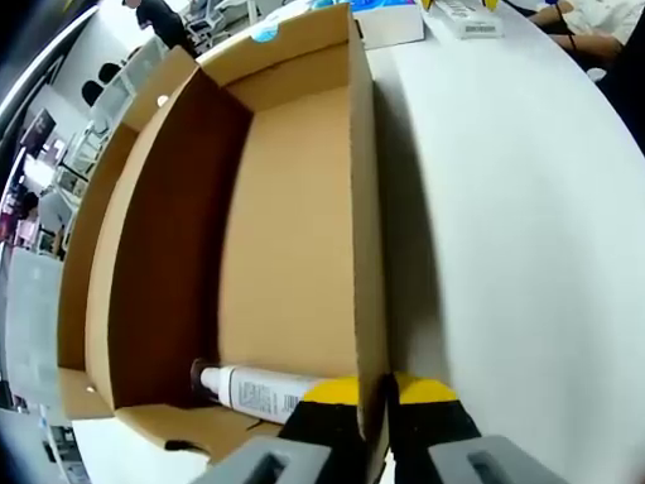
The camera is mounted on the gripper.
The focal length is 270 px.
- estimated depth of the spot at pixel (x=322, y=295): 7 in
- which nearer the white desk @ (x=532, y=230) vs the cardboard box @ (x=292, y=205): the white desk
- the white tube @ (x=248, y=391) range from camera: 5 in
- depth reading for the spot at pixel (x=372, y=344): 4 in
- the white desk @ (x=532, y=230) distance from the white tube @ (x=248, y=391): 8 in
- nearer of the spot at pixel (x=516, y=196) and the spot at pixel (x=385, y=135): the spot at pixel (x=516, y=196)
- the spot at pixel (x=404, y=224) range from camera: 7 in
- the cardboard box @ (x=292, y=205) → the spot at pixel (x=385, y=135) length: 4 in
